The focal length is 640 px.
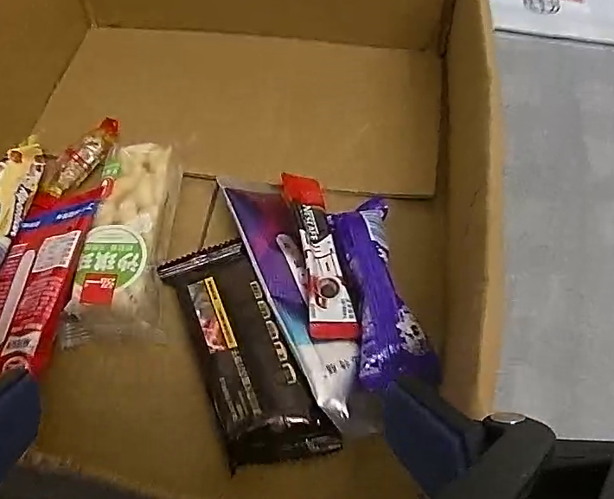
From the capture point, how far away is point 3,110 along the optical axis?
14.09 inches

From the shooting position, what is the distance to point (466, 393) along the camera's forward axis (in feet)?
0.700

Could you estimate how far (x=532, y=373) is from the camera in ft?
1.083

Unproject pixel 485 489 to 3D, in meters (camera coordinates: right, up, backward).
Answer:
(0.024, -0.030, -0.077)

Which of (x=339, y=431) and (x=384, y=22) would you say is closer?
(x=339, y=431)

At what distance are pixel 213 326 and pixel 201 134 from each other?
141 millimetres

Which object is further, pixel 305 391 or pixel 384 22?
pixel 384 22

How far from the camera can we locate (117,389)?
0.992 ft

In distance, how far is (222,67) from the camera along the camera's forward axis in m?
0.424

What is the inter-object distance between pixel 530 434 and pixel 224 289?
0.234m

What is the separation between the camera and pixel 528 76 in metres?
0.453

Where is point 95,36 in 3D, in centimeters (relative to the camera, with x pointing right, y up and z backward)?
(-15.4, 15.8, -44.5)

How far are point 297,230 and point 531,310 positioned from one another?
14.1 centimetres

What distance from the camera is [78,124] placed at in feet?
1.307

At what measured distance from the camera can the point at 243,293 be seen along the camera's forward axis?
312 millimetres

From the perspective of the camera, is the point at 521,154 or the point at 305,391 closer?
the point at 305,391

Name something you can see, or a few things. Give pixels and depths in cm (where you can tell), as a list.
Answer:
- long red packet [32, 289]: 30.4 cm
- black bar [252, 342]: 29.8 cm
- open cardboard box [474, 134]
- clear peanut pack [127, 247]
- purple bar [379, 297]: 29.4 cm
- red-white Nescafe stick [321, 256]: 32.0 cm

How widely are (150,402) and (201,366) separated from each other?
1.22 inches
